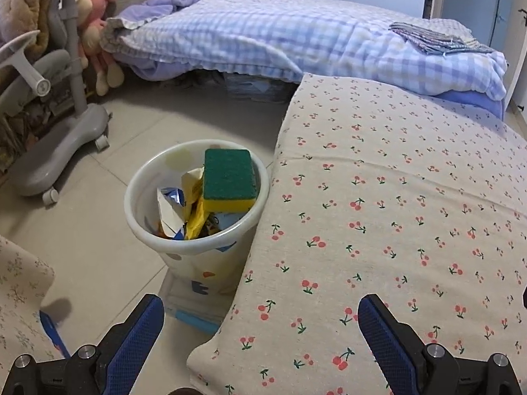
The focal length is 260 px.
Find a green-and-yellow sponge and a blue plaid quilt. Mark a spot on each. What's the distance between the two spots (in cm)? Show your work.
Green-and-yellow sponge: at (228, 180), depth ≈ 29.0 cm
Blue plaid quilt: at (291, 38), depth ≈ 55.7 cm
Offset in the image plane ≈ 46.0 cm
Depth offset = 55.7 - 29.0 = 26.7 cm
Straight-line distance = √(offset in the image plane² + depth offset²) = √(46.0² + 26.7²) = 53.2 cm
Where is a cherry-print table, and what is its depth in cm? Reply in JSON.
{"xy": [418, 237], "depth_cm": 23.1}
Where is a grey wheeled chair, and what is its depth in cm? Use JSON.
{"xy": [74, 136], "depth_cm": 81.1}
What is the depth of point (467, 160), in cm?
30.6
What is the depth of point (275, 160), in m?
0.327
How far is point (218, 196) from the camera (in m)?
0.276
